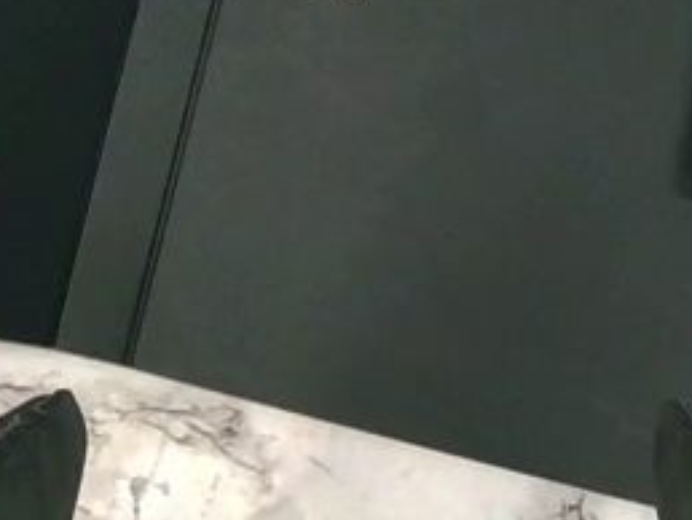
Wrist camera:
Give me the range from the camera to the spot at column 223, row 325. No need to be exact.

25 cm

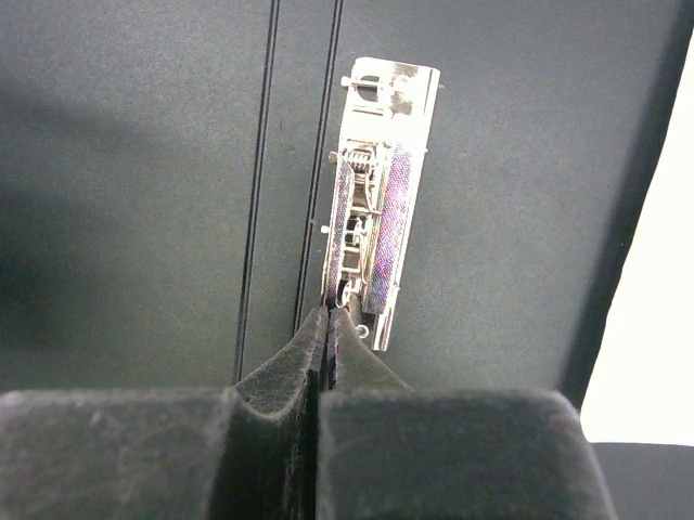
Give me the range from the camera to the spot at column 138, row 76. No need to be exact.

14 cm

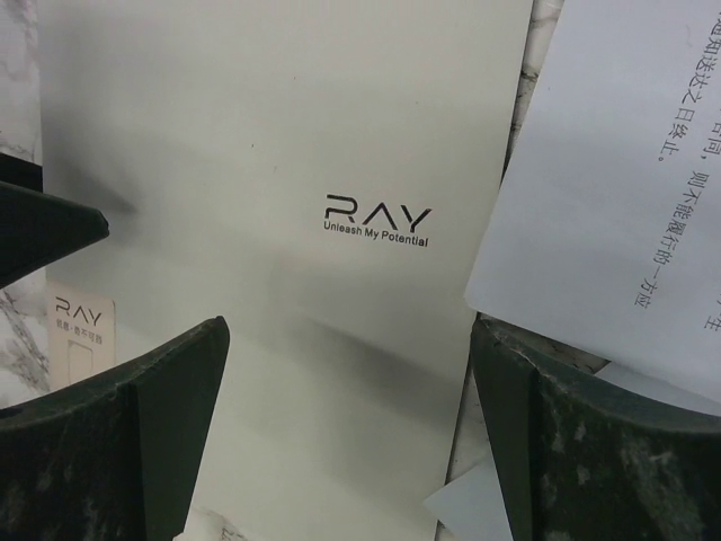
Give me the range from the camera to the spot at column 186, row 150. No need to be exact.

19 cm

